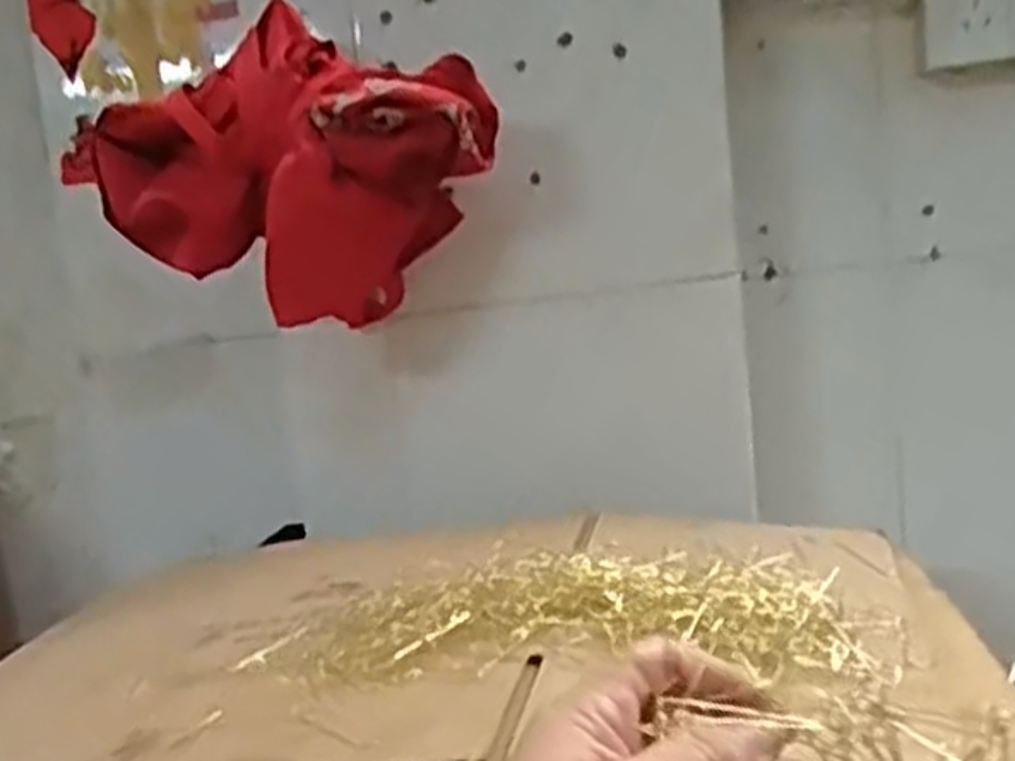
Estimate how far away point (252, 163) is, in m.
0.717
